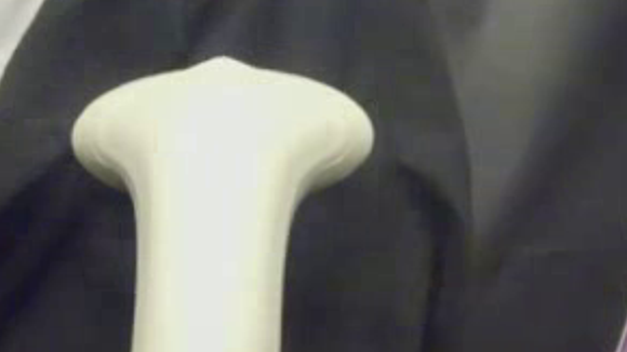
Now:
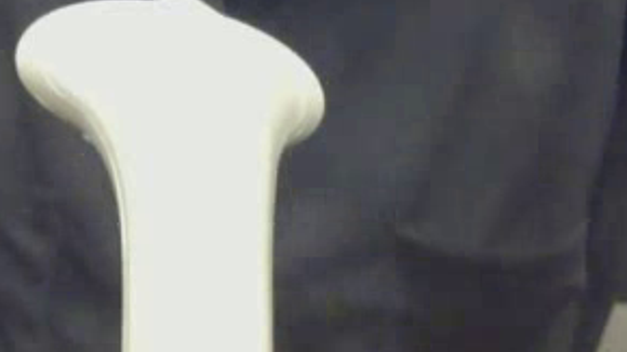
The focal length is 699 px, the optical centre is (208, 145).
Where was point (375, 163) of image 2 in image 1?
out of view
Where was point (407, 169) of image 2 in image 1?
out of view
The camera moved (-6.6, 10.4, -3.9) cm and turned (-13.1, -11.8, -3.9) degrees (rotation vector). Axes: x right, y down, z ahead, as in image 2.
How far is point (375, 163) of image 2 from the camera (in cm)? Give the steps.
In image 1: out of view, so can't triangulate
Depth by eye: about 32.8 cm
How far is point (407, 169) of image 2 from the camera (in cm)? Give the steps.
In image 1: out of view, so can't triangulate
Depth by eye: about 32.4 cm
